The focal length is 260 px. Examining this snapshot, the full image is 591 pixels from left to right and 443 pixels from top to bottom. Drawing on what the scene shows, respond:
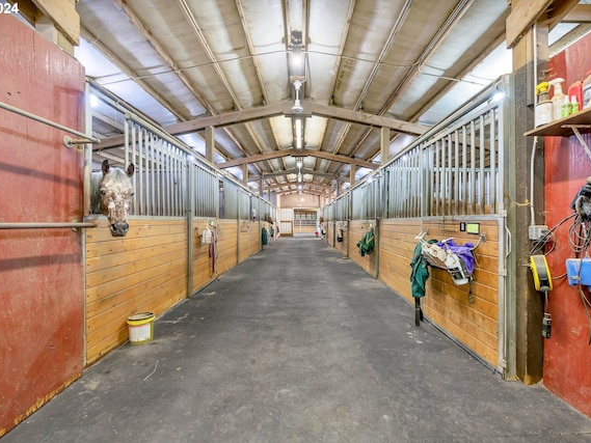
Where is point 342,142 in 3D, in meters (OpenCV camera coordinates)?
(1.70, -2.86, 9.48)

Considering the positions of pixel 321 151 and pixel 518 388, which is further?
pixel 321 151

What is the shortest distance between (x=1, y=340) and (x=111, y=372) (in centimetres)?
75

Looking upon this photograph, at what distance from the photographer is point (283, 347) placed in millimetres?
2366

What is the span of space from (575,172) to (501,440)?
1.53 m

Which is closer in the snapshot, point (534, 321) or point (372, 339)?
point (534, 321)

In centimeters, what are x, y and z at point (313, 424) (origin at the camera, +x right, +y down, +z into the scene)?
(10, 110, 142)

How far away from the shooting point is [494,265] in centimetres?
195

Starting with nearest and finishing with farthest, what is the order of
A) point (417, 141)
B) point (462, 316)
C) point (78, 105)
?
point (78, 105) → point (462, 316) → point (417, 141)

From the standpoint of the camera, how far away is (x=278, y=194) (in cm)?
2424

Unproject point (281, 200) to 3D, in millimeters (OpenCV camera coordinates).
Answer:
(-1225, -1960, 24831)

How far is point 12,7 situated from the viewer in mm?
1542

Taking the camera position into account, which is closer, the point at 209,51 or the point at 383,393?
the point at 383,393

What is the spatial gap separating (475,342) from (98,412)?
107 inches

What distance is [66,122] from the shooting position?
1858 millimetres

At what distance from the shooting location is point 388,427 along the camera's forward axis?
4.57 feet

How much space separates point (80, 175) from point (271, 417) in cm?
209

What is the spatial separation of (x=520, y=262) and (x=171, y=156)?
13.0 feet

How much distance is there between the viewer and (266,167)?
48.5 ft

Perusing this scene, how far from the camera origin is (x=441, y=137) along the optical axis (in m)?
2.79

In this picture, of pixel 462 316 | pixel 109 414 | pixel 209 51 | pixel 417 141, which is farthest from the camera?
pixel 209 51

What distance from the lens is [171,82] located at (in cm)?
502

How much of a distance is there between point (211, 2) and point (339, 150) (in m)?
7.72
